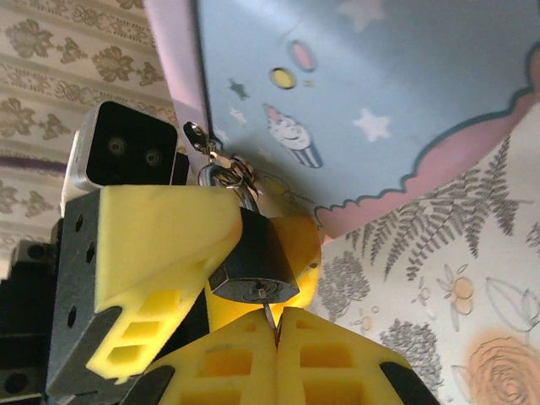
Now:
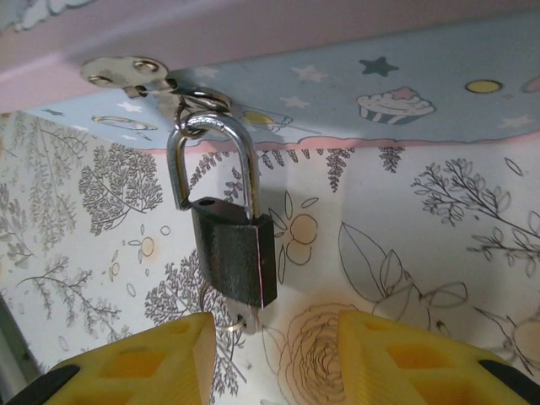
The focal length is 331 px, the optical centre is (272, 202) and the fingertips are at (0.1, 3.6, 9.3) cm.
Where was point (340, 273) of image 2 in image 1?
[495, 315]
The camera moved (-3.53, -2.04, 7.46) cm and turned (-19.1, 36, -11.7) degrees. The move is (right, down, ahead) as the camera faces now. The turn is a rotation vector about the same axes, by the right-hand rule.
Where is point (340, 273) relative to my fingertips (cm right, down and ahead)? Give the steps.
Same point in image 1: (495, 315)
Lens distortion: small
Without the rotation = (495, 315) rotated by (19.1, -36, 11.7) degrees = (244, 204)
Shift in x = 244 − 340 = -96 px
Pixels from centre = 244 − 272 = -28 px
Depth = (focal length × move right − pixels from centre × move ahead) / shift = (331 × (-3.53) − (-28) × 7.46) / (-96) = (-1168.43 − (-208.88)) / (-96) = -959.55 / (-96) = 10.0 cm
Right of the camera = (x − centre x) × depth / focal length = (340 − 272) × 10.0 / 331 = 2.1 cm
Down from the camera = (y − centre y) × depth / focal length = (273 − 202) × 10.0 / 331 = 2.1 cm
Offset = (right, down, depth) − fingertips = (2.1, 2.1, 10.0) − (0.1, 3.6, 9.3) = (2.0, -1.5, 0.7) cm
Would the fingertips close on that exact spot? maybe
